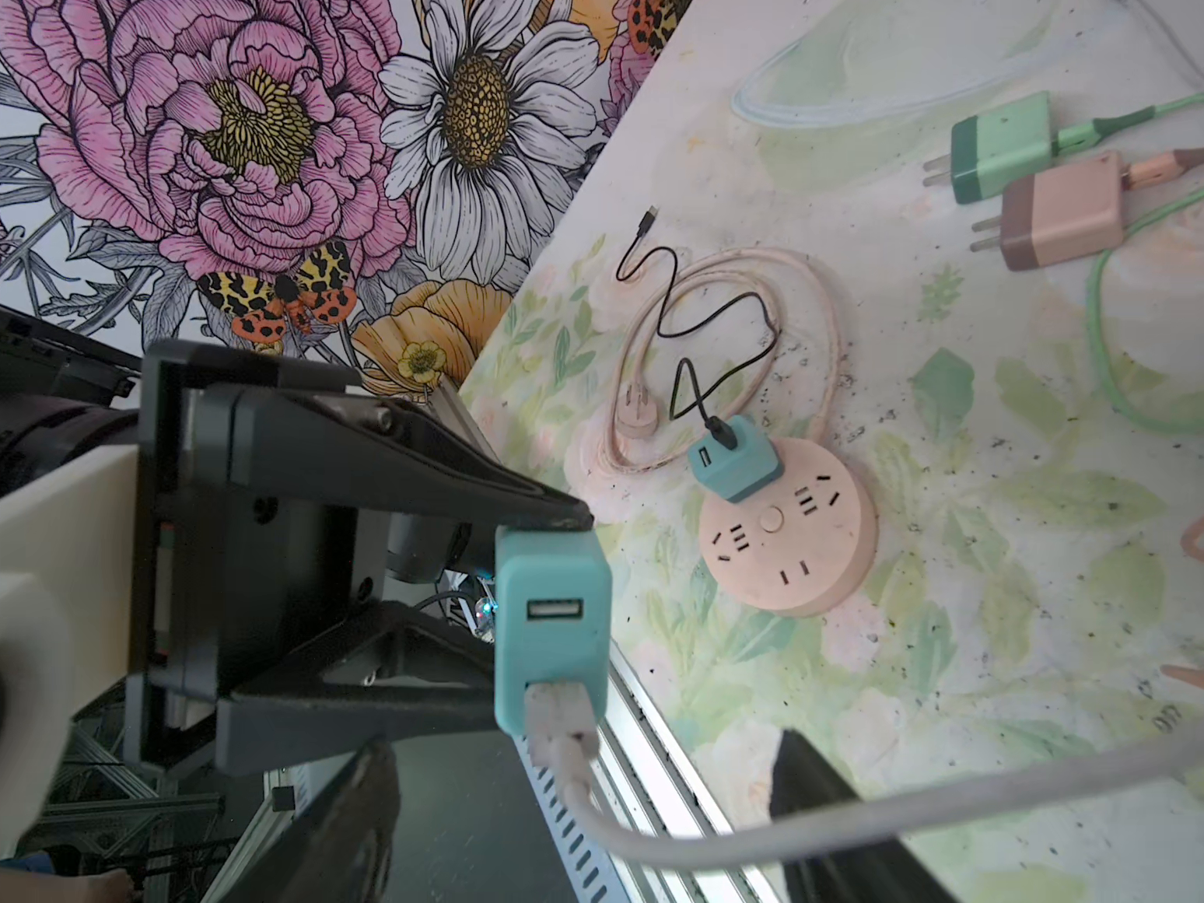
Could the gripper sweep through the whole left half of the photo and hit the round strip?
no
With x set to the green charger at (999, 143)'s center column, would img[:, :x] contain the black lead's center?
yes
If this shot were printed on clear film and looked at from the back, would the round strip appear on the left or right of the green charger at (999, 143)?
right
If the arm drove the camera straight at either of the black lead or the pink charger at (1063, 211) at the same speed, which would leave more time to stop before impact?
the black lead
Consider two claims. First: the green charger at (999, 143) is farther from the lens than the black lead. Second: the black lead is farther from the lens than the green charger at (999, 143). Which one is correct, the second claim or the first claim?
the second claim
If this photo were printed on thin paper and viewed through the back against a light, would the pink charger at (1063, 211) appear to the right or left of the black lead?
left
